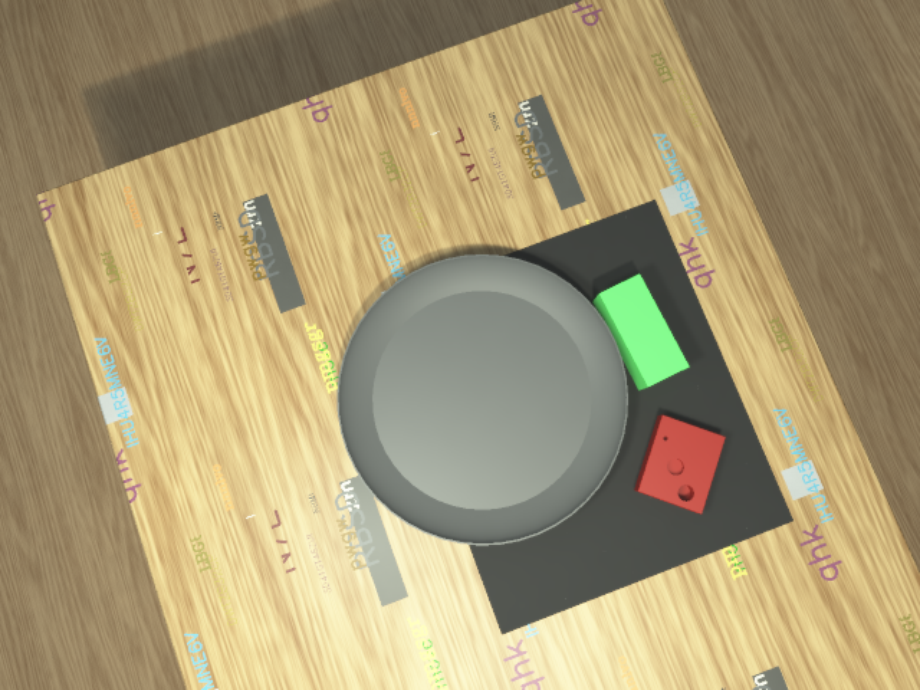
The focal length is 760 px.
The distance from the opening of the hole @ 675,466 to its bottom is 5 mm.
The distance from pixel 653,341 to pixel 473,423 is 171 mm.
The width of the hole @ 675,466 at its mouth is 15 mm.
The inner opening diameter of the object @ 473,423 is 248 mm.
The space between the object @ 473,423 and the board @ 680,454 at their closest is 31 mm.
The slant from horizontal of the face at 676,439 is 0 deg.
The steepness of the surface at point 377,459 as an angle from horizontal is 33 deg.
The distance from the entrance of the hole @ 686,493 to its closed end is 12 mm.
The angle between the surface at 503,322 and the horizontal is 0 deg.
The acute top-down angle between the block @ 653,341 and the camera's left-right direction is 64 deg.
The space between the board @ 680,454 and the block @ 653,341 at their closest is 27 mm.
